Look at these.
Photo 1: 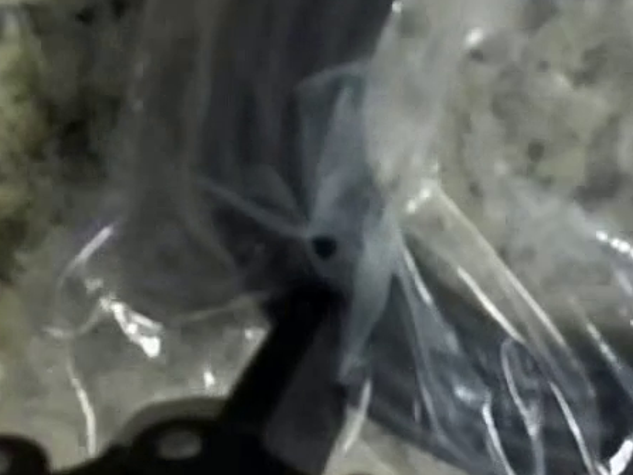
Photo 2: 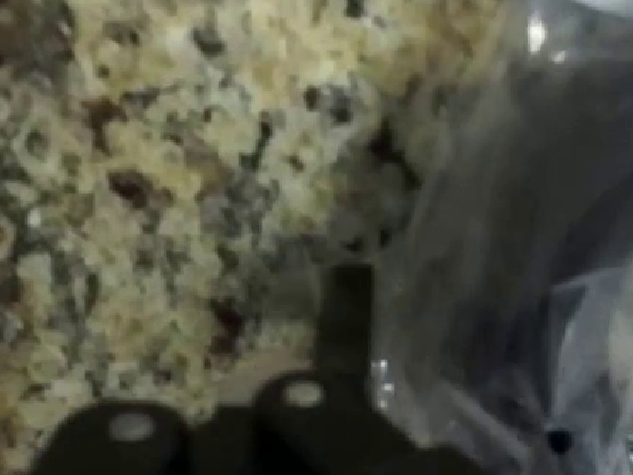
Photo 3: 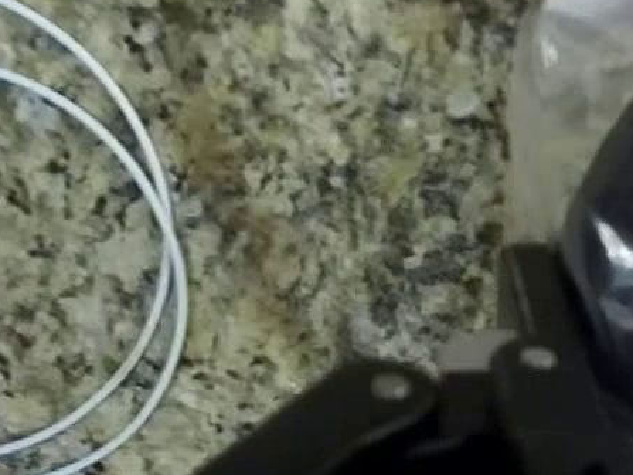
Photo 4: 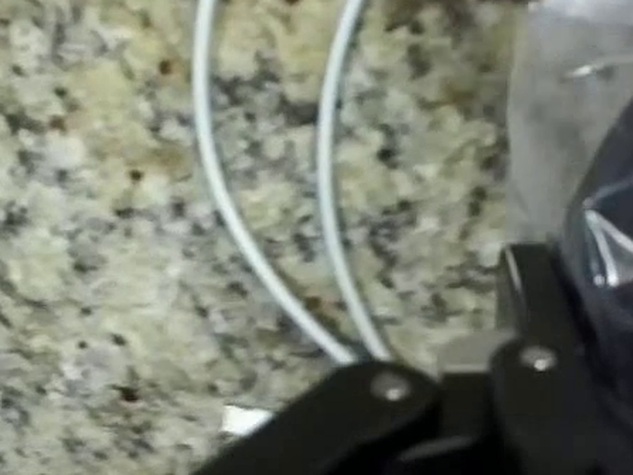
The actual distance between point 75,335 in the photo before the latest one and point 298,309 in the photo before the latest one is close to 7 centimetres.
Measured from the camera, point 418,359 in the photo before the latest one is 32 centimetres away.
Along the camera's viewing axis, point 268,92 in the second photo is 17 centimetres out.
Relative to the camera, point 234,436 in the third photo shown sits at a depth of 33 centimetres.
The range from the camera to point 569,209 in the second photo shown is 16 centimetres.
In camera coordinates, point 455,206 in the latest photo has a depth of 22 centimetres.
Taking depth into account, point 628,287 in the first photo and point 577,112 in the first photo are 3 centimetres apart.
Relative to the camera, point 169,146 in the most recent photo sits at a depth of 23 centimetres.
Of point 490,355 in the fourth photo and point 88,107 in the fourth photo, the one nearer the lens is point 490,355 in the fourth photo.
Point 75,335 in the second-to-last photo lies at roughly 33 centimetres from the camera.
